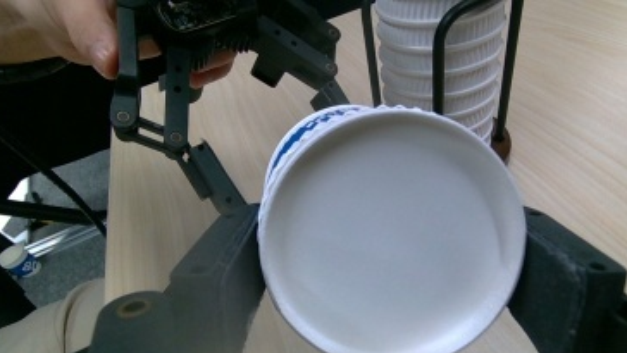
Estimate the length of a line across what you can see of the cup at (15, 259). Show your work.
Physical span ≈ 10.8 cm
Edge pixels: (5, 249), (31, 274)
Apparent span = √((31 − 5)² + (274 − 249)²) = 36 px
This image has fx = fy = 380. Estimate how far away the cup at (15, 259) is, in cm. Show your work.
Depth = focal length × physical span / apparent span = 380 × 10.8 / 36 = 114.0 cm
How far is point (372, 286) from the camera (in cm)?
8.1
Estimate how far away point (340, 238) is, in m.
0.079
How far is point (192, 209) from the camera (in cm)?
31.3
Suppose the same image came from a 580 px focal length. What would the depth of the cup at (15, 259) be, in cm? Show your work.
Depth = focal length × physical span / apparent span = 580 × 10.8 / 36 = 174.0 cm
